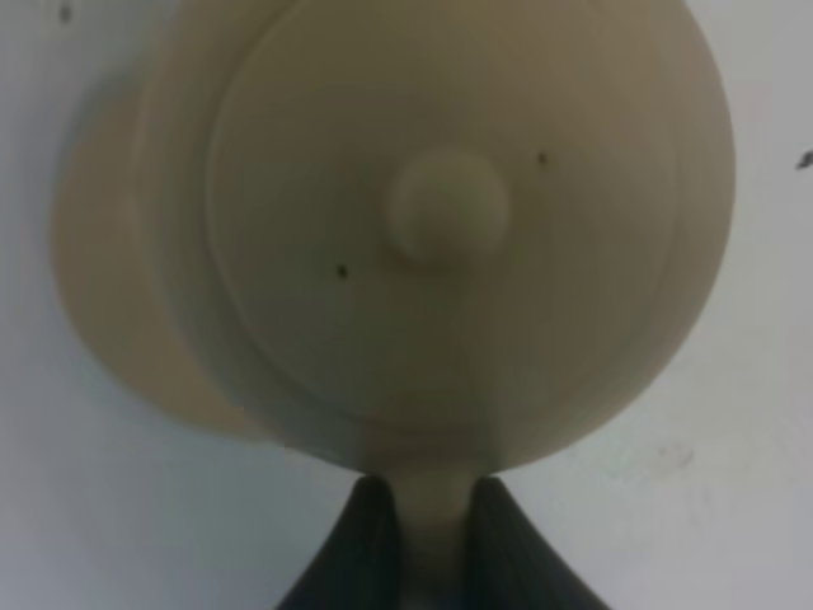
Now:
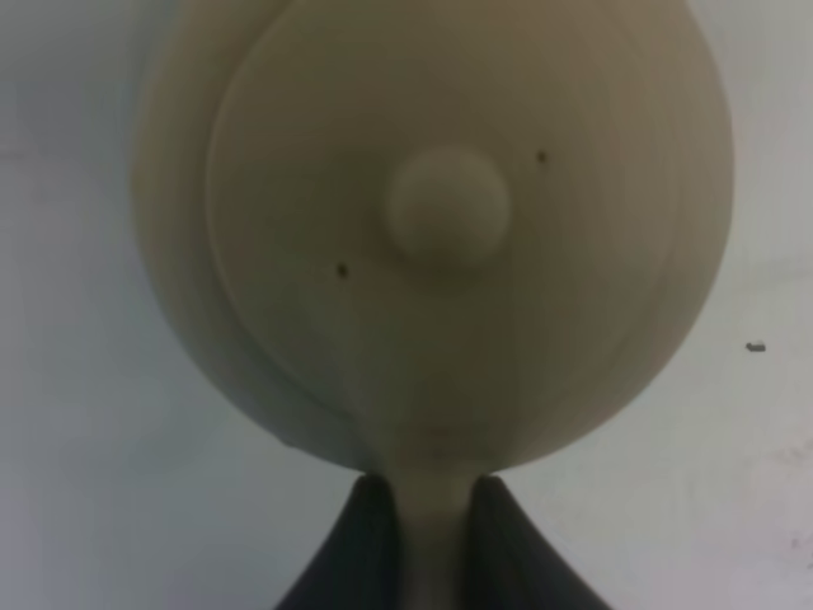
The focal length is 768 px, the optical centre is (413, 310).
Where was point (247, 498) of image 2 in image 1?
[235, 530]
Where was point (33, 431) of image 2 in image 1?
[62, 522]
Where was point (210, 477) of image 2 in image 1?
[202, 522]
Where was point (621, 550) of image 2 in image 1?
[532, 498]
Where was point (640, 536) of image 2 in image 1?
[544, 484]
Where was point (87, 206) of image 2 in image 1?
[44, 359]
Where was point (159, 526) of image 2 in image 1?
[177, 564]
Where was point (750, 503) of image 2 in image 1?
[622, 441]
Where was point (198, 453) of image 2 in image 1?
[187, 507]
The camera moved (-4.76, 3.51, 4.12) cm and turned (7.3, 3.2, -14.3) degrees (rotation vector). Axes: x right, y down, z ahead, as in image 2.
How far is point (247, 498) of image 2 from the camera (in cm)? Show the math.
In image 1: (235, 530)
Lens distortion: small
Corrected for the turn = (235, 530) rotated by (-7.3, -3.2, 14.3) degrees = (116, 584)
Parallax in x = 116 − 247 = -131 px
Pixels from centre = 116 − 413 = -297 px
Depth = (focal length × move right − pixels from centre × move ahead) ÷ parallax = (768 × (-4.76) − (-297) × 4.12) ÷ (-131) = (-3655.68 − (-1223.64)) ÷ (-131) = -2432.04 ÷ (-131) = 18.6 cm
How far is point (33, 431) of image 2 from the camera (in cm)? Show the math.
In image 1: (62, 522)
Lens distortion: small
Corrected for the turn = (62, 522) rotated by (-7.3, -3.2, 14.3) degrees = (-63, 531)
Parallax in y = 531 − 431 = 100 px
Pixels from centre = 531 − 310 = 221 px
Depth = (focal length × move down − pixels from centre × move ahead) ÷ parallax = (768 × 3.51 − 221 × 4.12) ÷ 100 = (2695.68 − 910.52) ÷ 100 = 1785.16 ÷ 100 = 17.9 cm
